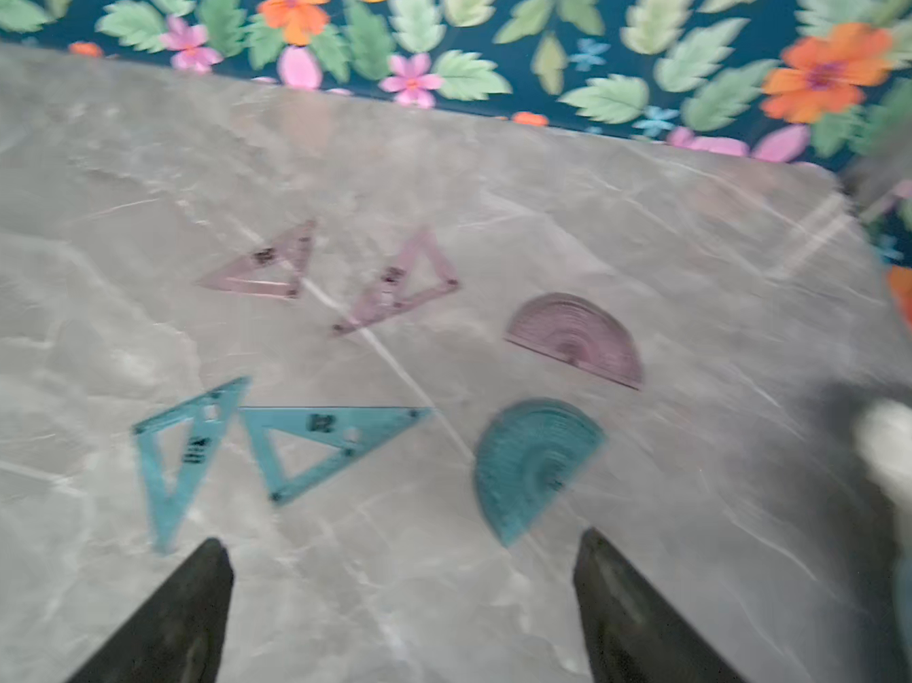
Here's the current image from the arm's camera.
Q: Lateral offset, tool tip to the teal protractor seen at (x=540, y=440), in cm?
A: Approximately 9.7 cm to the right.
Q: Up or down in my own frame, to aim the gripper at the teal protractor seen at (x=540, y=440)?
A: In the gripper's own frame, the vertical direction toward the teal protractor seen at (x=540, y=440) is down.
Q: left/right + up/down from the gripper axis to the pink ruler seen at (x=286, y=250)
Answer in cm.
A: In gripper coordinates, pointing the fingers straight at the pink ruler seen at (x=286, y=250) calls for a shift of 8.8 cm to the left and 4.3 cm down.
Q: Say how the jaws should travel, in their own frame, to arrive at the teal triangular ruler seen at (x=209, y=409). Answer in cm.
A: You'd move 12.2 cm to the left, 10.6 cm down and 17.9 cm forward.
